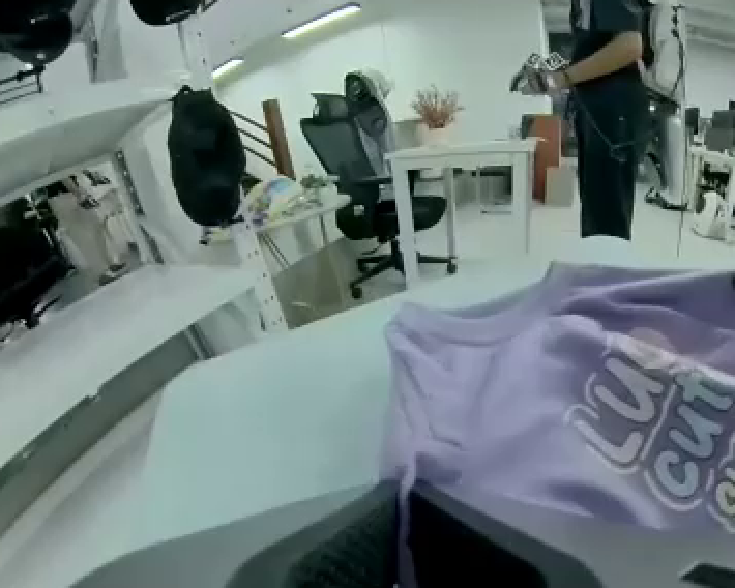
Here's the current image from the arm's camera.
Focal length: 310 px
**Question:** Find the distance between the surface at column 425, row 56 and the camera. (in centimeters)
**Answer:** 339.3 cm

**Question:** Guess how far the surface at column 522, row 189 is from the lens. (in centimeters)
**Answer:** 110.0 cm

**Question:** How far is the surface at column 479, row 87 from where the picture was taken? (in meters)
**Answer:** 3.310 m

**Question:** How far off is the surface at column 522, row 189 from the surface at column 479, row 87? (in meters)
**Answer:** 3.127 m

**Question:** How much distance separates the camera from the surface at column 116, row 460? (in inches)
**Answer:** 30.4 in

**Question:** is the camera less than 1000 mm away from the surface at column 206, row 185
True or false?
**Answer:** true

